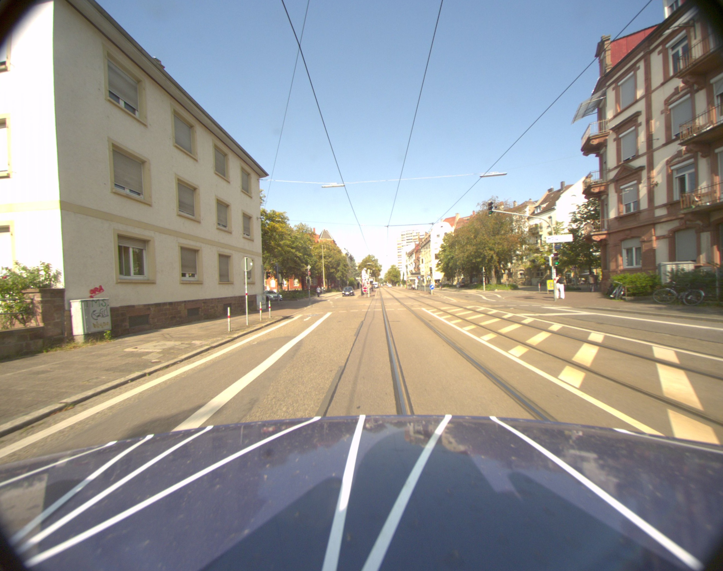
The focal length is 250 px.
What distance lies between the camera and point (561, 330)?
7.79 metres

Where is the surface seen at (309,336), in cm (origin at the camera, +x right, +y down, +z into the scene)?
(-184, 165, 875)

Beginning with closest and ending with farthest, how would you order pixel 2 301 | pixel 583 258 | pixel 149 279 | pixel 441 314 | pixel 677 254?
pixel 2 301
pixel 149 279
pixel 441 314
pixel 677 254
pixel 583 258

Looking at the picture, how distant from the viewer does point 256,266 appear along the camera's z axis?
1813 centimetres

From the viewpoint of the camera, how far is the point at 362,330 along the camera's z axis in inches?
361

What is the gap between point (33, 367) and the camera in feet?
19.1

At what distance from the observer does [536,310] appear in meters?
12.7

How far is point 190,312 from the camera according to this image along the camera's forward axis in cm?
1177

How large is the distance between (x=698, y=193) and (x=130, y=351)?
26313mm

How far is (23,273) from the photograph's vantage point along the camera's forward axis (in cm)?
694

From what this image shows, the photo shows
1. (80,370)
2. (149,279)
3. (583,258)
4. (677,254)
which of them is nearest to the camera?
(80,370)

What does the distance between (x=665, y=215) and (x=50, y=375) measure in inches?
1080

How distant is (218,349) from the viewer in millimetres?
7654

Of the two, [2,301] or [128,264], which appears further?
[128,264]

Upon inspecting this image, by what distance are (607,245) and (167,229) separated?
28.9m

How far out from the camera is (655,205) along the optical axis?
52.0 feet

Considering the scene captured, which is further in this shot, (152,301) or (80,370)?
(152,301)

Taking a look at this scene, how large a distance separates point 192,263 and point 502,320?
1411cm

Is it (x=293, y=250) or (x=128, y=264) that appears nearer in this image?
(x=128, y=264)

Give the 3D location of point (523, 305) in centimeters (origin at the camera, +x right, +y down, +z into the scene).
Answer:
(981, 106, 1546)

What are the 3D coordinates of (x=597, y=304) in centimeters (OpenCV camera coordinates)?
(1287, 86, 1390)

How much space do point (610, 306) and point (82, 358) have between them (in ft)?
66.5

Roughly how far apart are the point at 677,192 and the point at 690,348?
16136 mm
